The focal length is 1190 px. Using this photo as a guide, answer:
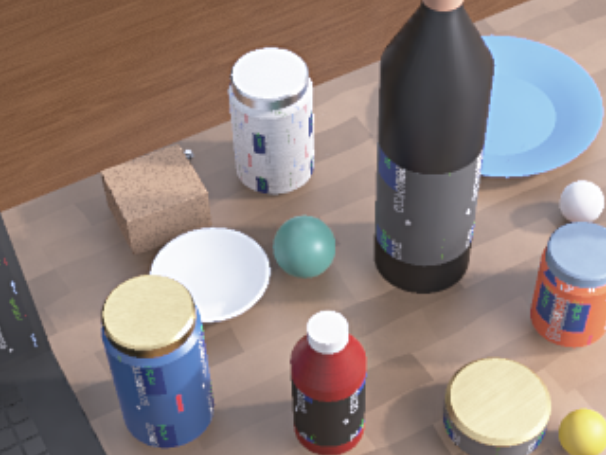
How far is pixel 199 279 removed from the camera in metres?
1.091

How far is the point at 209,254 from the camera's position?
1.106m

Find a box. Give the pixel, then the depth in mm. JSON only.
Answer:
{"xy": [156, 198], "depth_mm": 1099}

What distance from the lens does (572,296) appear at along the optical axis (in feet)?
3.209

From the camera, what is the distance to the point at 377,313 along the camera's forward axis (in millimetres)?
1065

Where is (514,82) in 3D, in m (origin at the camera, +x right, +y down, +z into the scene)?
(0.218, -0.149, 1.252)

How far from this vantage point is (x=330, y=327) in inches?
34.87

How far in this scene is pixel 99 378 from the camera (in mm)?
1027

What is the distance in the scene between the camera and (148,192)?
3.620 ft

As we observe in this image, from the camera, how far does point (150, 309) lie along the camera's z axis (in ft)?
2.935

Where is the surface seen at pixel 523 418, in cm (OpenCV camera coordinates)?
(17.6, 15.2, 95.0)

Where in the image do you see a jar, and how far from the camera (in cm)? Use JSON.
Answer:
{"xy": [576, 285], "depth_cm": 97.1}
